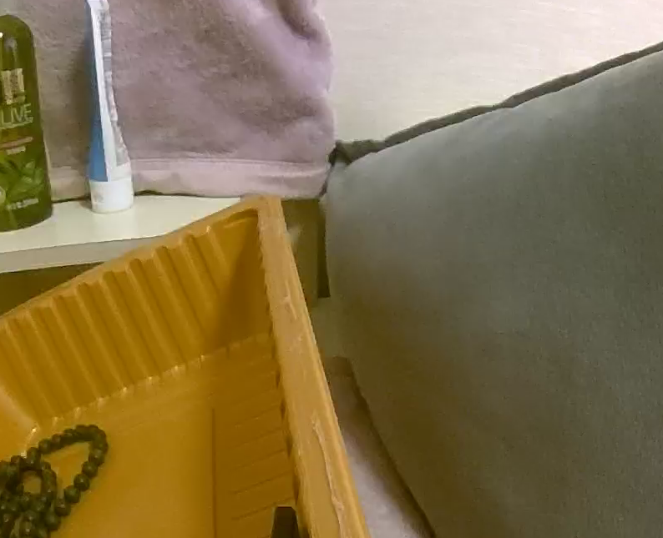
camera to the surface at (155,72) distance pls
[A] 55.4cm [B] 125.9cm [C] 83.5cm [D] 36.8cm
D
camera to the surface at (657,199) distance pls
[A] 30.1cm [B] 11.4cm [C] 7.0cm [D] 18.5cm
D
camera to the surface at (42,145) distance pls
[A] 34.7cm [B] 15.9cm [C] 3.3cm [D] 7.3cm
A
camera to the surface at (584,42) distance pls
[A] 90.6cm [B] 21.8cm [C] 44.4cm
C
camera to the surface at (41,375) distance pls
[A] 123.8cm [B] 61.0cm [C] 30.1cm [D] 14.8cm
C
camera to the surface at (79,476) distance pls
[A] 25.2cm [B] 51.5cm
A
